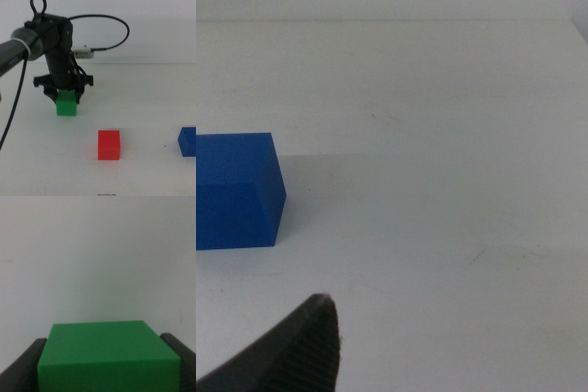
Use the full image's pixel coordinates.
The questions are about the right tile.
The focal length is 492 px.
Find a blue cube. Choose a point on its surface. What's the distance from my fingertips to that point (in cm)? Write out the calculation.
Where the fingertips would meet: pixel (470, 326), depth: about 11.9 cm
Blue cube: pixel (226, 190), depth: about 27.4 cm
Forward = object depth - fingertip depth = 27.4 - 11.9 = 15.5 cm
Right of the fingertips: about -12.6 cm
Down from the fingertips: about -3.4 cm
Total distance = sqrt(forward^2 + right^2 + down^2) = sqrt(15.5^2 + (-12.6)^2 + (-3.4)^2) = 20.3 cm
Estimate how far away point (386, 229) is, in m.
0.319
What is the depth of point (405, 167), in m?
0.370
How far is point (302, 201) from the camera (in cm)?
33.8
